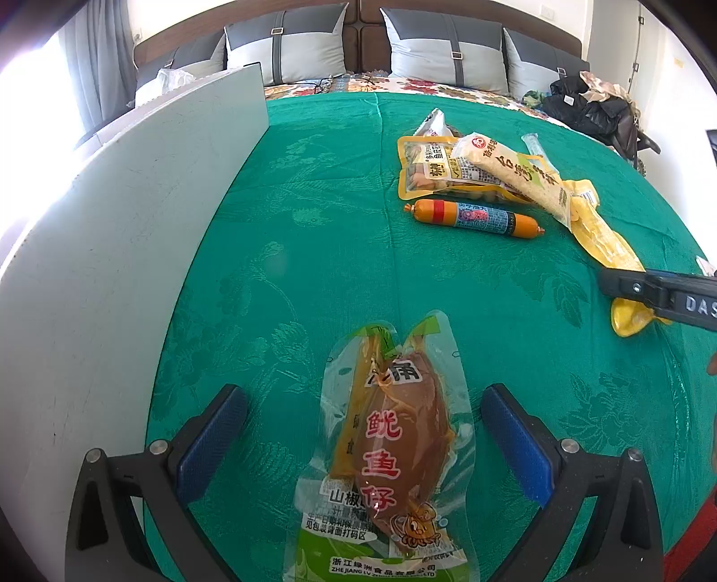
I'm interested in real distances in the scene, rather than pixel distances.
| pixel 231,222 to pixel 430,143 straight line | 175 millimetres. |
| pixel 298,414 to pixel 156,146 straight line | 157 millimetres. |
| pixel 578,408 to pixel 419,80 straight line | 1233 millimetres. |
